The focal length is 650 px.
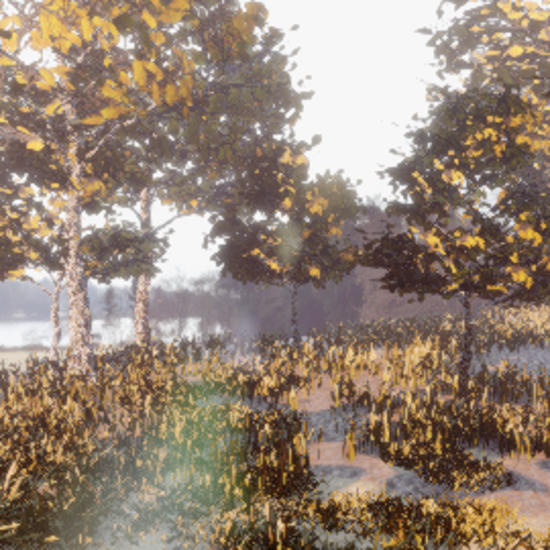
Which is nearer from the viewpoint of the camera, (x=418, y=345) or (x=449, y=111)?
(x=449, y=111)

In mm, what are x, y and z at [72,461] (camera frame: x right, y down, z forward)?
(-5778, 5311, 18425)

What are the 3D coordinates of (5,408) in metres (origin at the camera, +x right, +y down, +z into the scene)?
(-10.92, 5.40, 26.17)

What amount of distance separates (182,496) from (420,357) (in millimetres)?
19115

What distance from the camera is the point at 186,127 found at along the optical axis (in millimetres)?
33895

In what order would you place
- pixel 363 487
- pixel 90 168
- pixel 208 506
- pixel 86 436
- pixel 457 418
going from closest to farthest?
pixel 208 506
pixel 363 487
pixel 86 436
pixel 457 418
pixel 90 168

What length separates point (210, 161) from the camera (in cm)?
4042

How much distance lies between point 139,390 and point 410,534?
62.3 ft

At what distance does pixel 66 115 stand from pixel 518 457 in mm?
26864

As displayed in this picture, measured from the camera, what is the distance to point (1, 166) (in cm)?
3196

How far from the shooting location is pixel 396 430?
70.0 ft

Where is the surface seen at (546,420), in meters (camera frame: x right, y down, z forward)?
(8.86, 4.75, 21.26)

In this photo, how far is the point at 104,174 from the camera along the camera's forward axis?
3291cm

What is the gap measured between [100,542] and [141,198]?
31.0 m

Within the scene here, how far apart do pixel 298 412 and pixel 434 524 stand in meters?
11.7

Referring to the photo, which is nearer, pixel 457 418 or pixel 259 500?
pixel 259 500

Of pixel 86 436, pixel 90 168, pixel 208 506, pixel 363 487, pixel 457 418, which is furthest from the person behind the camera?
pixel 90 168

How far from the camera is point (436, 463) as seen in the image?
1906 cm

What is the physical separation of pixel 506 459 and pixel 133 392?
1613 centimetres

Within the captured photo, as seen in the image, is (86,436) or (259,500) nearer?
(259,500)

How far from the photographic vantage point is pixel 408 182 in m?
25.6

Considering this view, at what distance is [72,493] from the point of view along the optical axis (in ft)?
48.2

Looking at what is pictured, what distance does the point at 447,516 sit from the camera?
14019 mm
